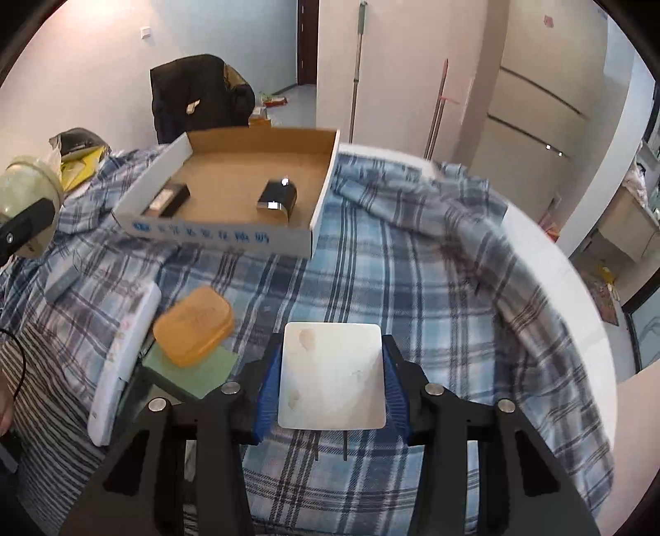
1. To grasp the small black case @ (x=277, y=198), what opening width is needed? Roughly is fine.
Looks like 3 centimetres.
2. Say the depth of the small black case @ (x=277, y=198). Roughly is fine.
Somewhere near 22 centimetres.
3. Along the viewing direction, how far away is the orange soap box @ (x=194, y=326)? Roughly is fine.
The camera is 16 centimetres from the orange soap box @ (x=194, y=326).
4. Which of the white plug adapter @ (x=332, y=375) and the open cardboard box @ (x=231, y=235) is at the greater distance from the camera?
That's the open cardboard box.
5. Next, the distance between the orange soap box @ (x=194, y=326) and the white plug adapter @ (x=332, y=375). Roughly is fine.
About 11 centimetres.
